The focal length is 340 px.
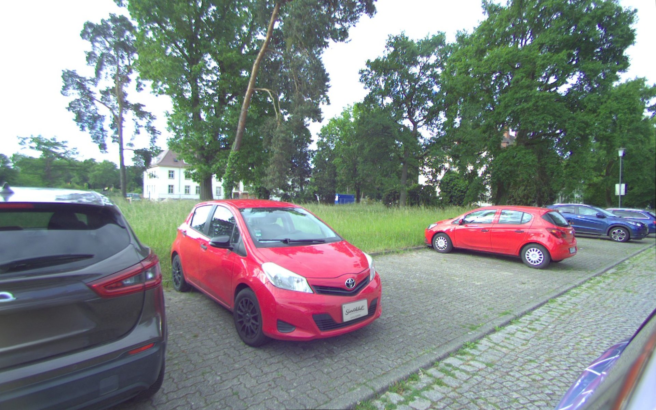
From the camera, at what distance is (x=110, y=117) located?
132ft

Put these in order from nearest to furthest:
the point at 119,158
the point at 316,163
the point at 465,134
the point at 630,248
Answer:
the point at 630,248
the point at 465,134
the point at 119,158
the point at 316,163

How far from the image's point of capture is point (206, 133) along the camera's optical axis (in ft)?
88.4

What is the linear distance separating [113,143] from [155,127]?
5.73 m

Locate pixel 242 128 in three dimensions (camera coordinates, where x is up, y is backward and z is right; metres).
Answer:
(5.40, -26.16, -6.23)

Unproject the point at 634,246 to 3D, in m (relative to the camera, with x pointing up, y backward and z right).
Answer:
(-1.63, -12.76, 11.70)

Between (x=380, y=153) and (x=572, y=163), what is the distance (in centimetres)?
1844

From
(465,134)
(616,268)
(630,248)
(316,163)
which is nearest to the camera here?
(616,268)

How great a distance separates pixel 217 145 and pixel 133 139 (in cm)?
1898

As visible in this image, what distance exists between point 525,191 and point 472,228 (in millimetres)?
48965

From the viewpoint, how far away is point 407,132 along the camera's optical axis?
34.8m

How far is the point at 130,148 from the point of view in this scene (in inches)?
1535

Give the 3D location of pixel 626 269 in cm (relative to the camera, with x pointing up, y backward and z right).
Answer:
(-160, -824, 737)

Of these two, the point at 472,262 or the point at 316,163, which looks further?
the point at 316,163

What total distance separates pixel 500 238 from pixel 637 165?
68662 mm

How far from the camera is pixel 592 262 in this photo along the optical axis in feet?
29.4

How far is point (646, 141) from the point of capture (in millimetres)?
57772

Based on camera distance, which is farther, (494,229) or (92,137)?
(92,137)

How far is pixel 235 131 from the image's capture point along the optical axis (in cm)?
2762

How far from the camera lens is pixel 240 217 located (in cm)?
423

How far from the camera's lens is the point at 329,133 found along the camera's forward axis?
54.9 metres

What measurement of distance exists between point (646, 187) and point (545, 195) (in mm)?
31858

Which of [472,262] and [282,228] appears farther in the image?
[472,262]
